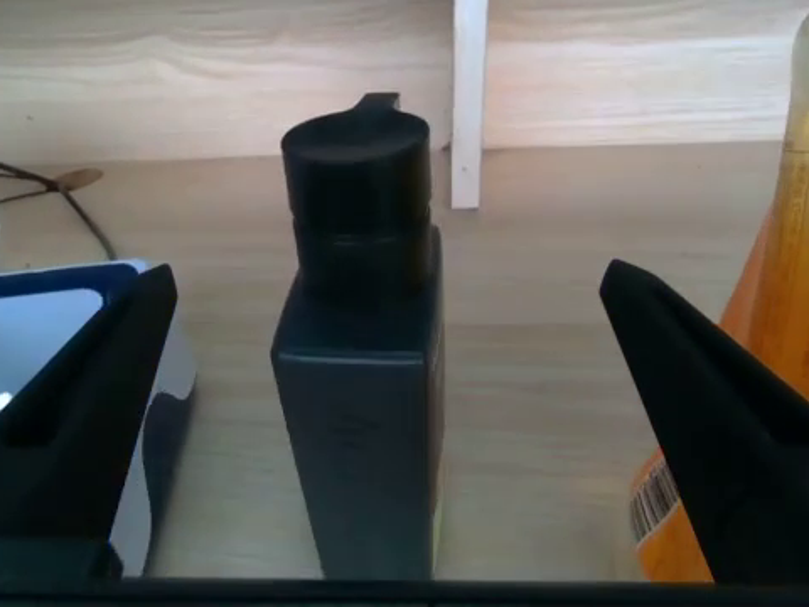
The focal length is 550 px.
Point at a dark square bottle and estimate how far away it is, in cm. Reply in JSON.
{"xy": [358, 405], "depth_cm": 11.3}
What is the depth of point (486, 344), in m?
0.25
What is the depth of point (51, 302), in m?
0.20
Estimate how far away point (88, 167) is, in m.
0.50
